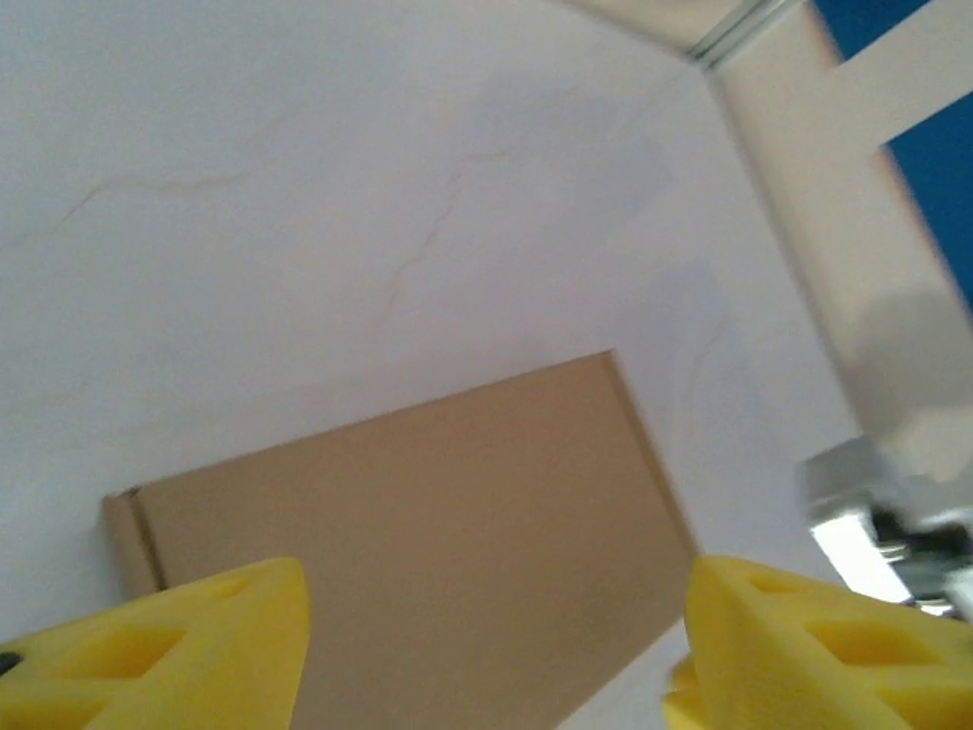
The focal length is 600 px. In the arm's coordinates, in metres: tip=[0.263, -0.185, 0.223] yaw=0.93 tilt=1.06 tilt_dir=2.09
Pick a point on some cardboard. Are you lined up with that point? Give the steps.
Cardboard: at (491, 540)
Going straight down, the gripper lands at: (208, 642)
Gap right in the picture: about 0.115 m
Gap up in the picture: about 0.047 m
Picture right, in the arm's axes = (cos(yaw), sin(yaw)) = (cos(0.93), sin(0.93)) = (0.598, 0.802)
Picture up, in the arm's axes = (-sin(yaw), cos(yaw)) = (-0.802, 0.598)
Move = gap right * picture right + gap up * picture up = 0.115 * (0.598, 0.802) + 0.047 * (-0.802, 0.598) = (0.031, 0.120) m
New position = tip + move = (0.263, -0.185) + (0.031, 0.120) = (0.294, -0.065) m
Length of the move = sqrt(0.031^2 + 0.120^2) = 0.124 m
Lined up (within 0.02 m)? 0.124 >= 0.02, so no
